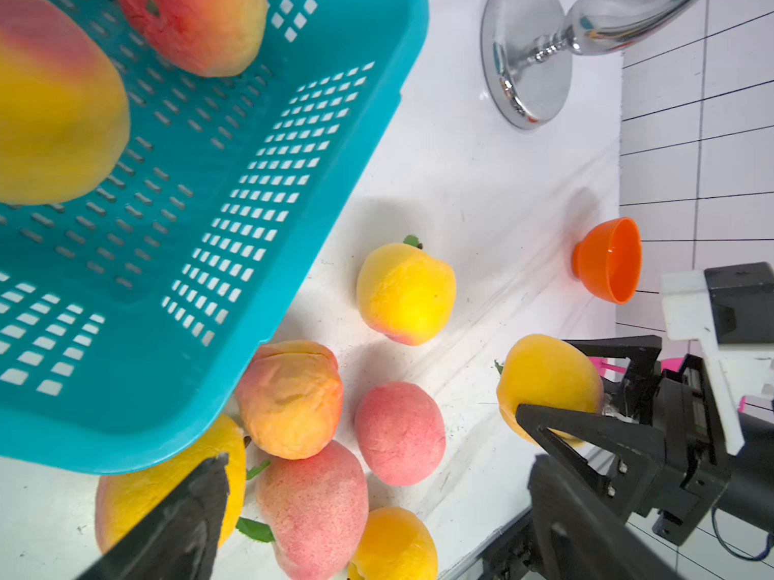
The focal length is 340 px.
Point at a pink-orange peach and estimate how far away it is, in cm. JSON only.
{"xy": [192, 17], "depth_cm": 16.0}
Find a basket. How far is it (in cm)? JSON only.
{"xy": [78, 428], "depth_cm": 11.7}
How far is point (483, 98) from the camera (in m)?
0.368
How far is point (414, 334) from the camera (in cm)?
25.7
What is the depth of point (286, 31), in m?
0.228
